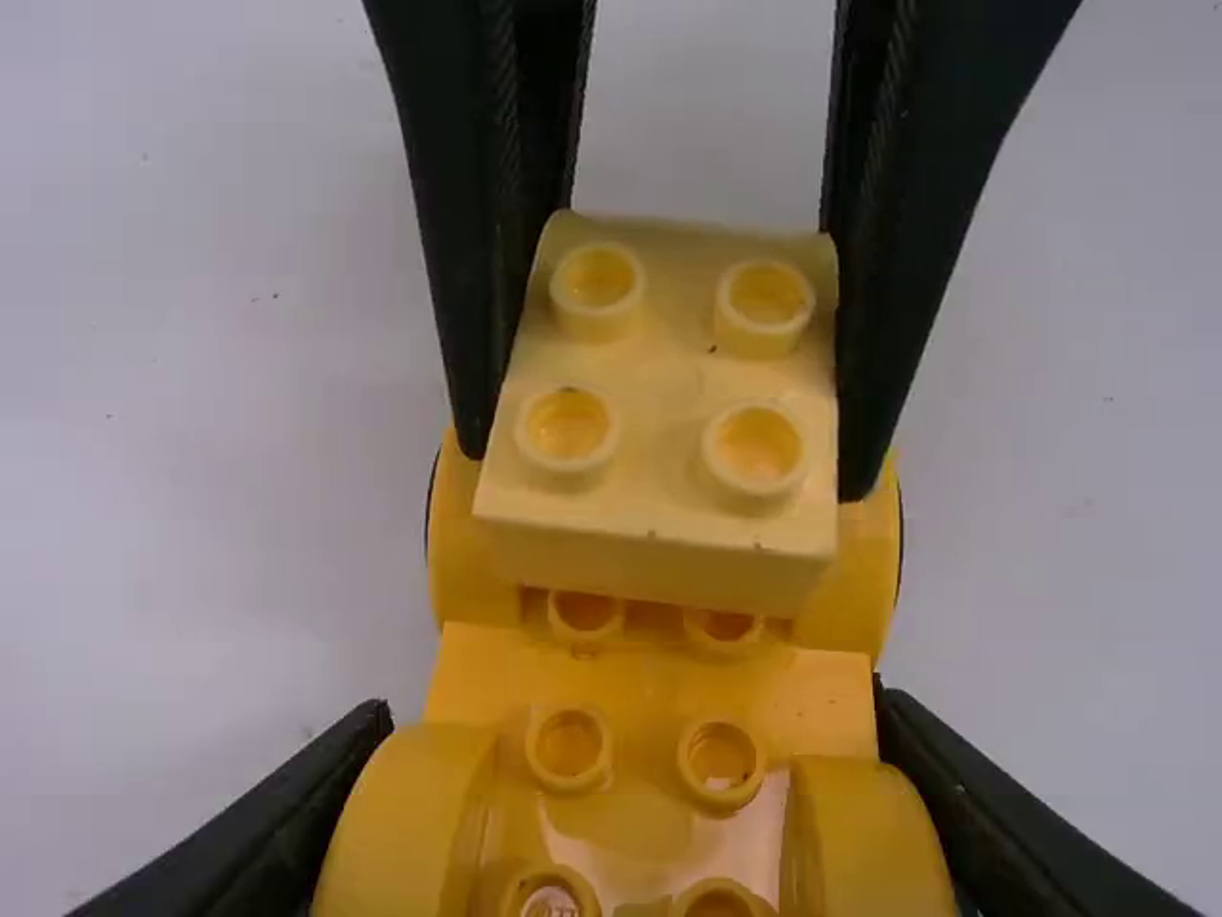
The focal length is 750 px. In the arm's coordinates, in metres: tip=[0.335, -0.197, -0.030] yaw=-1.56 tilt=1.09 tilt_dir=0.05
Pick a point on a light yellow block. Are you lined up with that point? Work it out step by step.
Light yellow block: pixel (659, 469)
Spot straight below the gripper: (631, 736)
Gap right in the picture ≈ 0.006 m
Gap up in the picture ≈ 0.014 m
Picture right, in the arm's axes = (cos(yaw), sin(yaw)) = (cos(-1.56), sin(-1.56)) = (0.011, -1.000)
Picture up, in the arm's axes = (-sin(yaw), cos(yaw)) = (1.000, 0.011)
Move = gap right * picture right + gap up * picture up = 0.006 * (0.011, -1.000) + 0.014 * (1.000, 0.011) = (0.014, -0.006) m
Target = tip + move = (0.335, -0.197) + (0.014, -0.006) = (0.349, -0.203) m
Length of the move = sqrt(0.014^2 + (-0.006)^2) = 0.015 m
Lined up (within 0.02 m)? 0.015 < 0.02, so yes
